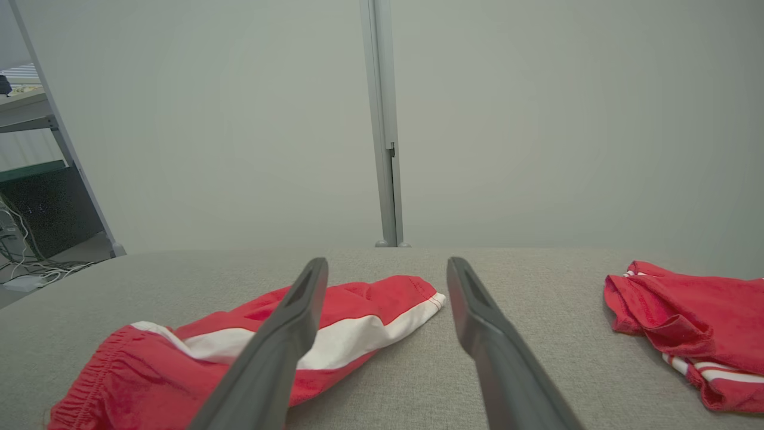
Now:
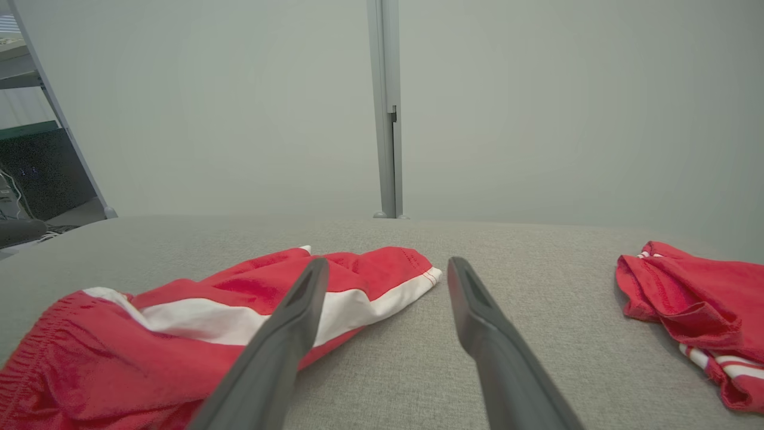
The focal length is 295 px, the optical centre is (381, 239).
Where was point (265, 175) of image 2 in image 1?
[271, 209]
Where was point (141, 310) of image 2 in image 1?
[183, 341]
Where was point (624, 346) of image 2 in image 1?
[613, 358]
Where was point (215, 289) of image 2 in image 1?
[248, 319]
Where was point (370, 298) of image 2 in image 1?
[384, 323]
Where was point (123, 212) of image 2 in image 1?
[131, 248]
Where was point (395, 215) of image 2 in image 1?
[396, 243]
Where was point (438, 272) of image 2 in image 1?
[442, 297]
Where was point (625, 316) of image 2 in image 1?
[614, 331]
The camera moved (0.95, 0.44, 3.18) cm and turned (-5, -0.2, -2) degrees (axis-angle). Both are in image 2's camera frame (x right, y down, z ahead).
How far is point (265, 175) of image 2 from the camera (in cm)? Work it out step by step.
Match in image 1: (271, 209)
Lens distortion: small
Corrected for the turn = (271, 209) rotated by (5, 0.2, 2) degrees = (272, 179)
Disparity in x = 272 - 265 = 7 px, too small to triangulate
Estimated depth: about 83.6 cm
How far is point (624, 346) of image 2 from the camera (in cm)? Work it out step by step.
Match in image 1: (613, 358)
Lens distortion: small
Corrected for the turn = (613, 358) rotated by (5, 0.2, 2) degrees = (604, 337)
Disparity in x = 604 - 624 = -20 px
Pixels from centre = 604 - 381 = 223 px
Depth = (focal length * move right - pixels from centre * move ahead) / disparity = (295 * 0.95 - 223 * 3.18) / (-20) = (280.25 - 709.14) / (-20) = -428.89 / (-20) = 21.4 cm
